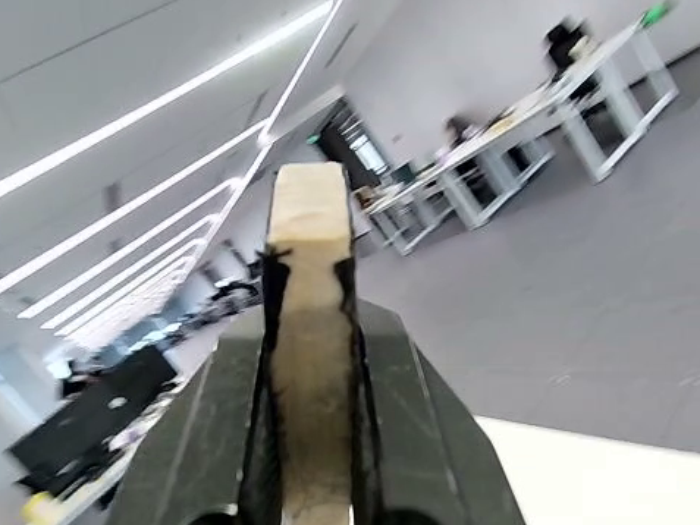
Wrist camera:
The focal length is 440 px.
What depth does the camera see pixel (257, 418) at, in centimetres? 6.3
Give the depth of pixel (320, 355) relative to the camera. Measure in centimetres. 7.0
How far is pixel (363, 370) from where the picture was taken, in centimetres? 7.2
